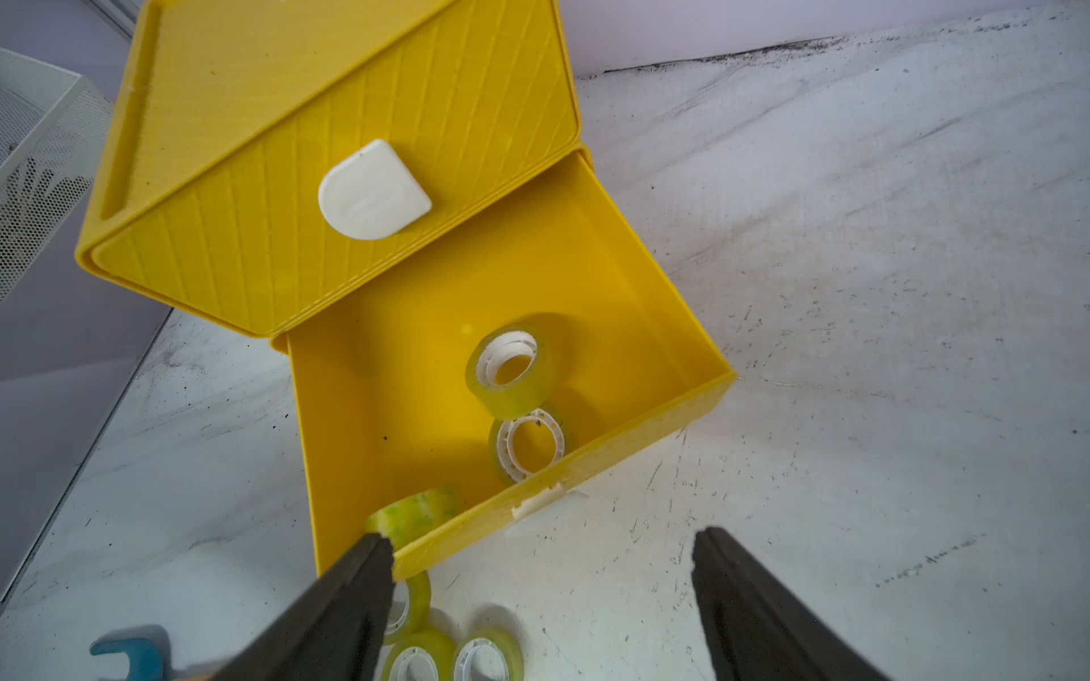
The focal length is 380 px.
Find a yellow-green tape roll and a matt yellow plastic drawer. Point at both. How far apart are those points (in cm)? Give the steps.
Yellow-green tape roll: at (512, 398), depth ≈ 19.3 cm
Matt yellow plastic drawer: at (263, 88), depth ≈ 14.5 cm
Offset in the image plane ≈ 15.0 cm
Depth offset = 19.3 − 14.5 = 4.8 cm
Total distance = √(offset in the image plane² + depth offset²) = √(15.0² + 4.8²) = 15.7 cm
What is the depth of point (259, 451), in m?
0.365
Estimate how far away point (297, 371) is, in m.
0.200
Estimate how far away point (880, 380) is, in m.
0.240
